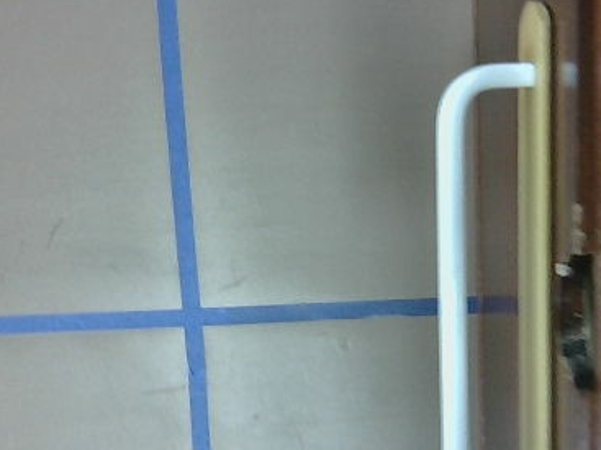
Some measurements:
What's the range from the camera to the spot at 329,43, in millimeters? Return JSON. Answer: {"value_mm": 350}
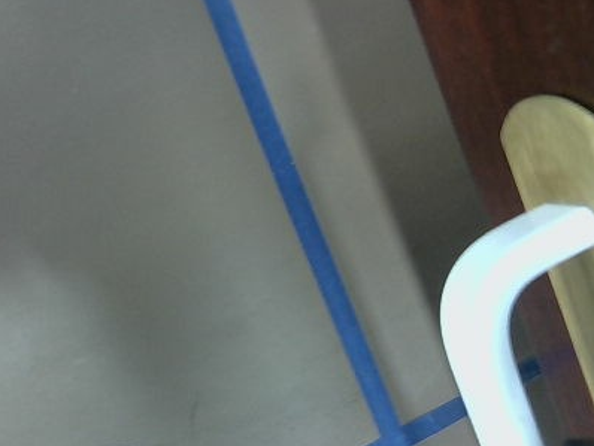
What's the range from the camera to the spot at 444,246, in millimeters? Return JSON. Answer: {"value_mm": 295}
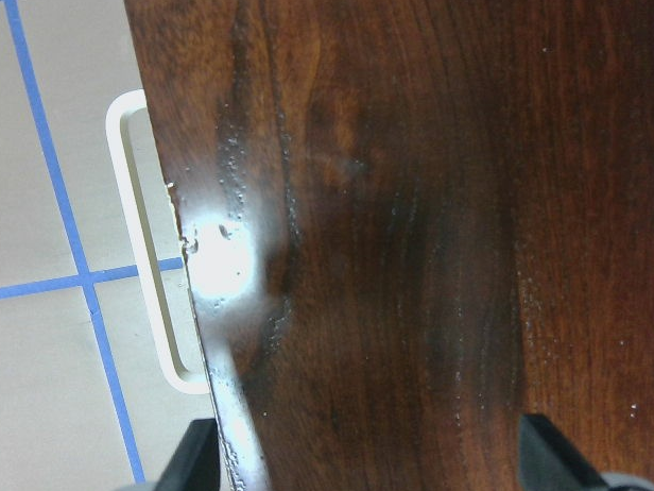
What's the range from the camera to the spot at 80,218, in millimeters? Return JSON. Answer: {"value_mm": 425}
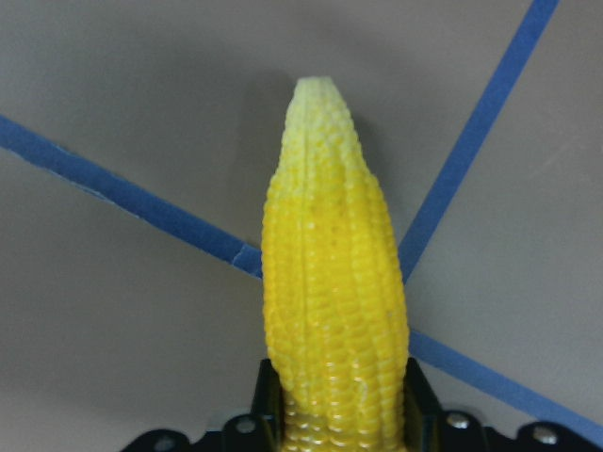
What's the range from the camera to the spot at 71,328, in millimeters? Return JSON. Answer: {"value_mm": 163}
